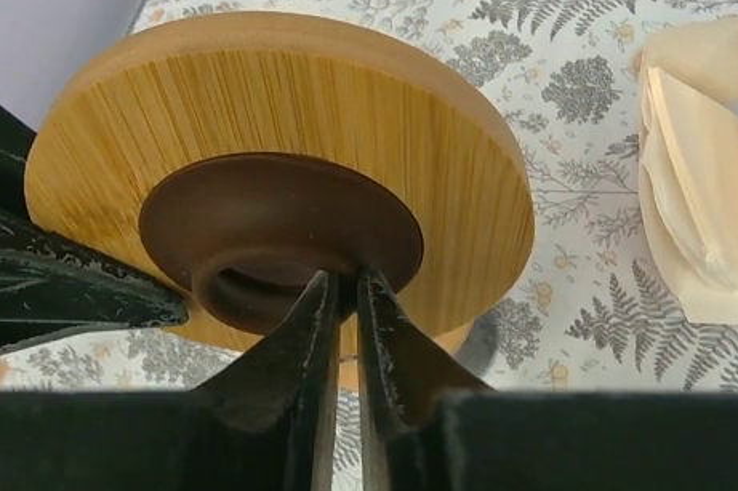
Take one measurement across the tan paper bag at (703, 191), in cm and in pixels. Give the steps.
Real size ≈ 19.2 cm
Opposite edges: (692, 24), (713, 322)
Size in pixels = √((713 − 692)² + (322 − 24)²) = 299 px
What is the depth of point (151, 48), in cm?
11.3
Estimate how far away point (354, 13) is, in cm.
63.8
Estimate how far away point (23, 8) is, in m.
0.738
